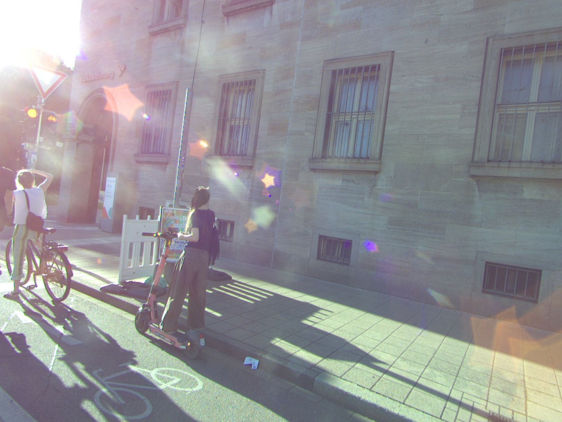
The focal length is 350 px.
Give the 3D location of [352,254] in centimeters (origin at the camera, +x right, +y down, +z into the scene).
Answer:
(152, 88, 724)

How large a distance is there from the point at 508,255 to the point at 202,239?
5.04m

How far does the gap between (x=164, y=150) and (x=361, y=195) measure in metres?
6.66

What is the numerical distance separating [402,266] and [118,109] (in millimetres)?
11076

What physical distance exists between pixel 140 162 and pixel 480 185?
9.91 meters

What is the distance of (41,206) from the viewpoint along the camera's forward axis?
16.5 feet

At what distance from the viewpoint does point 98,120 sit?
14646 millimetres

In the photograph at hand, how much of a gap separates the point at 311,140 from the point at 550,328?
223 inches

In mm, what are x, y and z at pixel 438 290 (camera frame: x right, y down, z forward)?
(2914, 1409, 6197)

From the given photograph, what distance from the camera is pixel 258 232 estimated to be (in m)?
8.72

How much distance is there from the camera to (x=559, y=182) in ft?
17.2

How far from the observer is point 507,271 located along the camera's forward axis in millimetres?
5759

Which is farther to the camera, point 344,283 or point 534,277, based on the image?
point 344,283

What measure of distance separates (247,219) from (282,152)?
1.87 meters

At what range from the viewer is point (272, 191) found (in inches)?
337

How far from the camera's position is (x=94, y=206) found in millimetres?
15155

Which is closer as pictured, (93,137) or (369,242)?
(369,242)

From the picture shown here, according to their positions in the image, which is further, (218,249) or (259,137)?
(259,137)

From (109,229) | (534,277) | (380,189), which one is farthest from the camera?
(109,229)

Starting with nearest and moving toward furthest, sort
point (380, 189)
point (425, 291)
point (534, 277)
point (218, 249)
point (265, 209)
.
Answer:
point (218, 249), point (534, 277), point (425, 291), point (380, 189), point (265, 209)

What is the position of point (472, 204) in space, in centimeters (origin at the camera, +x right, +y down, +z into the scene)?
(344, -11, 601)

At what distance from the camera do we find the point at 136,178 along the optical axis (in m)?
11.8

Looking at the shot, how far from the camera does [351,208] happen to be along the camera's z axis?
289 inches
